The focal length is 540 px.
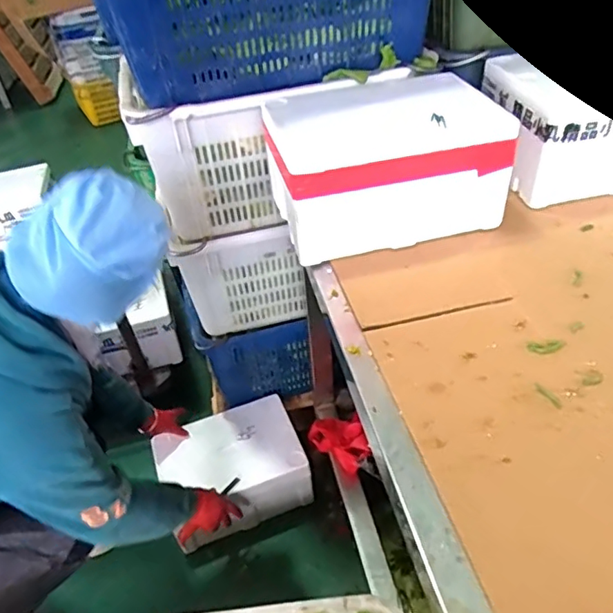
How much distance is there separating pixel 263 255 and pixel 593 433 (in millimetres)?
725

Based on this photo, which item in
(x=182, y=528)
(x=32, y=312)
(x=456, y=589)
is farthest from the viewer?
(x=182, y=528)

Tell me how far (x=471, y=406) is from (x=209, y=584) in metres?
0.947

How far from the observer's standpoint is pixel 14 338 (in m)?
0.701

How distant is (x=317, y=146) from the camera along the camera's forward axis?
2.678 ft

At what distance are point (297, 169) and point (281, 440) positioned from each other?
743mm

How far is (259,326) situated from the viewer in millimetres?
1273

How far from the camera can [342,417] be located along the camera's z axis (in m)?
1.322

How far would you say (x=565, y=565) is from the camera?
50.6 cm

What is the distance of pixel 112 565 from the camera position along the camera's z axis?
129.3cm

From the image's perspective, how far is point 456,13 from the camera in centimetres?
102.9

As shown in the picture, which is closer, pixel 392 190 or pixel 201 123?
pixel 392 190

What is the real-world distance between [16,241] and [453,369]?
61.0 cm

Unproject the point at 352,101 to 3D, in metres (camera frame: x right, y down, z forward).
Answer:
(0.076, -0.339, 0.900)

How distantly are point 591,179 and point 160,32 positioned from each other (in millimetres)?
769

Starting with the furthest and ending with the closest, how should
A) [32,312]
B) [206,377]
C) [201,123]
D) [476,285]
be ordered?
[206,377] → [201,123] → [476,285] → [32,312]

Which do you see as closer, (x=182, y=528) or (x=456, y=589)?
(x=456, y=589)

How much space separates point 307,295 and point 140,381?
53.5cm

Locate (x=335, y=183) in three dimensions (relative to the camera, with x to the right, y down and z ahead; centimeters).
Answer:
(4.2, -18.3, 80.6)

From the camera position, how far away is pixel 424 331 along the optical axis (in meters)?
0.749

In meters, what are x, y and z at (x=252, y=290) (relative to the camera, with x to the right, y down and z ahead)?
(-0.120, -0.036, 1.201)

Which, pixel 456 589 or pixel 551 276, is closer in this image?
pixel 456 589

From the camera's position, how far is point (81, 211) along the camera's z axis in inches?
27.04
